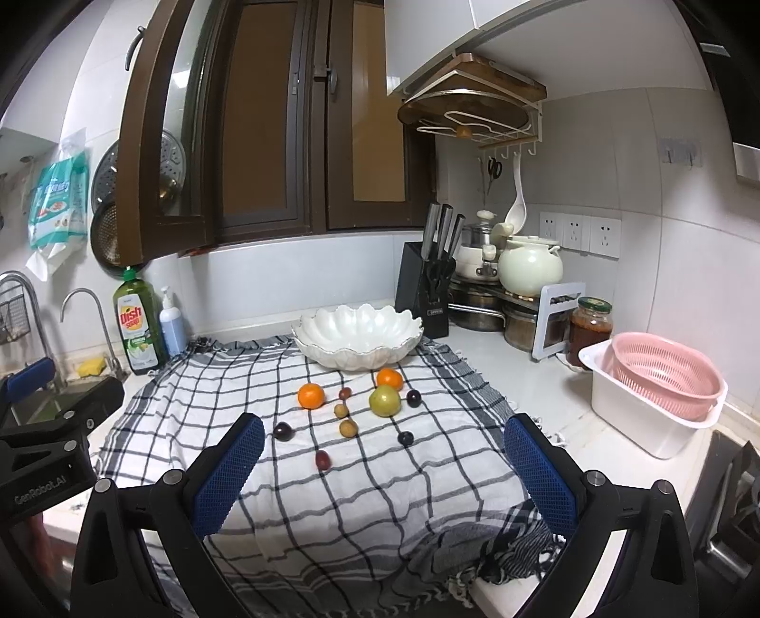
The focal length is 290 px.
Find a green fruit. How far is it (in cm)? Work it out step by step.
Location: (384, 400)
Opposite edges: (374, 390), (396, 412)
Span in pixels = sqrt((396 - 374)^2 + (412 - 390)^2) = 31 px
Physical span ≈ 4.7 cm
Depth = focal length * physical span / span in pixels = 290 * 4.7 / 31 = 44.0 cm
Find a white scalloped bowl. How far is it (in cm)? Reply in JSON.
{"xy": [365, 337], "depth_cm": 71.0}
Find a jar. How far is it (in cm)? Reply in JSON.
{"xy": [589, 320], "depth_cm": 49.9}
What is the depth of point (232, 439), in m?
0.086
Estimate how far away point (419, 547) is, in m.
0.246
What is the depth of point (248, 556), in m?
0.206
